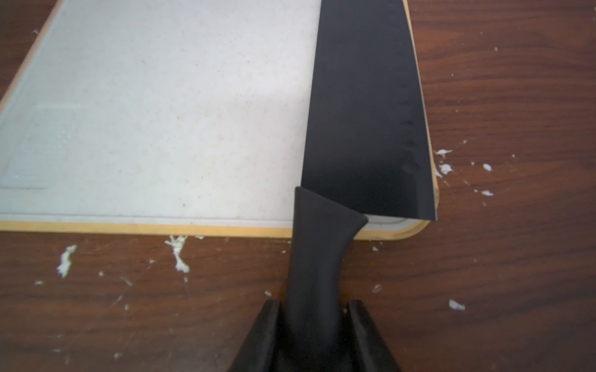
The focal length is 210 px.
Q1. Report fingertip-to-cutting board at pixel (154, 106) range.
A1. 0.144 meters

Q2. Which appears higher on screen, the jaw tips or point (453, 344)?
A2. the jaw tips

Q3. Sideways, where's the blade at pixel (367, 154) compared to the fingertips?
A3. right by 0.034 meters

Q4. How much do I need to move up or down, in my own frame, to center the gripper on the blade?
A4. up by 0.051 meters

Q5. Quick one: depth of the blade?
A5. 0.117 meters

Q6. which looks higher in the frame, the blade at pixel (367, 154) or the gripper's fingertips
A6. the blade at pixel (367, 154)

